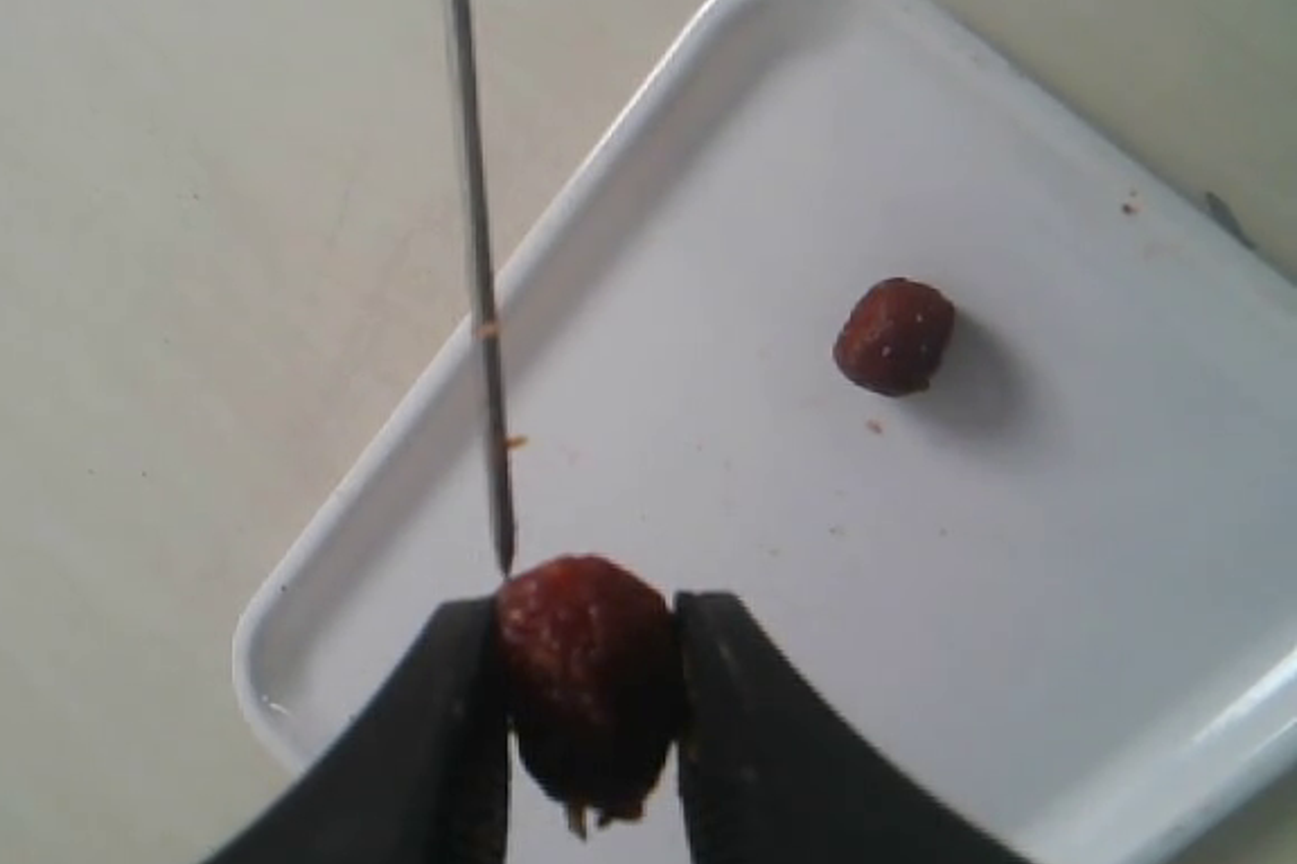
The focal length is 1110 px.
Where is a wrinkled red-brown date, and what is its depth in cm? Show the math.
Position in the image: (587, 635)
Endpoints: (574, 557), (616, 818)
Apparent span = √((616 - 574)² + (818 - 557)²) = 264 px
True span ≈ 2.5 cm
Depth = focal length × true span / apparent span = 1110 × 2.5 / 264 = 10.5 cm
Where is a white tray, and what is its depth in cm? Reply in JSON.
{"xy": [1034, 580], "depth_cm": 24.5}
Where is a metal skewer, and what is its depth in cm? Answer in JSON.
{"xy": [463, 138], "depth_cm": 28.0}
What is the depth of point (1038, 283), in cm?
23.6
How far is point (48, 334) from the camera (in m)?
0.341
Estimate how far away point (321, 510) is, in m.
0.304
